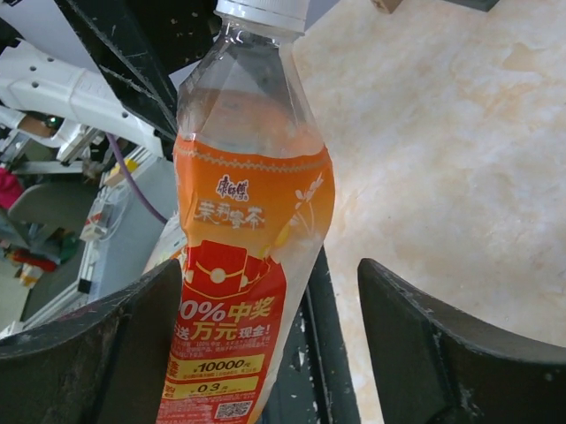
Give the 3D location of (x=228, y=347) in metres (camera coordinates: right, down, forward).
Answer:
(-0.019, 0.047, 0.132)

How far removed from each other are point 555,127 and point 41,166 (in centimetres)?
294.9

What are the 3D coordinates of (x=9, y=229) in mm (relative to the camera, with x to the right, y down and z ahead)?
(-2436, 154, 3351)

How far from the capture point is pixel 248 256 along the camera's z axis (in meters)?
0.121

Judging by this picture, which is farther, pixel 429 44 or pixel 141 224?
pixel 141 224

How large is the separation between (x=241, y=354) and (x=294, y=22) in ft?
0.371

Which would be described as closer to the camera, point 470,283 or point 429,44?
point 470,283

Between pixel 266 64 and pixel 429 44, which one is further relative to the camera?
pixel 429 44

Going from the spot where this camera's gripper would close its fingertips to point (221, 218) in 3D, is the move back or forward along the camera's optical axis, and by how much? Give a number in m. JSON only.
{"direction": "back", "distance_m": 0.034}

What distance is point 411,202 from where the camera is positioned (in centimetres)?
36.0

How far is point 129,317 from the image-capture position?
95 mm

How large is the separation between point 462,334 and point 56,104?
0.472m

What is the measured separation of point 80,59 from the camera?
0.666 m

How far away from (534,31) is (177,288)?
1.285 feet

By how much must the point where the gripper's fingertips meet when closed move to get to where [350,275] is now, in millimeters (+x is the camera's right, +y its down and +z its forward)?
(71, 40, 224)

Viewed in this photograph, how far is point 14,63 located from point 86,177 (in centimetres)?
188.2

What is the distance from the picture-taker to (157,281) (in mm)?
118

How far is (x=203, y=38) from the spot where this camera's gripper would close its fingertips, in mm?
129

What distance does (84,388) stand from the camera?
72 mm

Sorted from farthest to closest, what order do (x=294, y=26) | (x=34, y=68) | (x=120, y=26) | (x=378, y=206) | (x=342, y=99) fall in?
(x=342, y=99)
(x=34, y=68)
(x=378, y=206)
(x=120, y=26)
(x=294, y=26)

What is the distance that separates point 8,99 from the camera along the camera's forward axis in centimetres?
41.7

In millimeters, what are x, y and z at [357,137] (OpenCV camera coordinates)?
(87, -87, 447)

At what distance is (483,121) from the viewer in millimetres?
345

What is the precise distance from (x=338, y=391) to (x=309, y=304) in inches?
3.50

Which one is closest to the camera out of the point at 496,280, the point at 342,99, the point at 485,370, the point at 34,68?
the point at 485,370

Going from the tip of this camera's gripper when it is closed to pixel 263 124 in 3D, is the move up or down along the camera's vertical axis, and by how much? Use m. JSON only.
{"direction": "up", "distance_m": 0.049}

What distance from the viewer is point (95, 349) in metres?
0.077
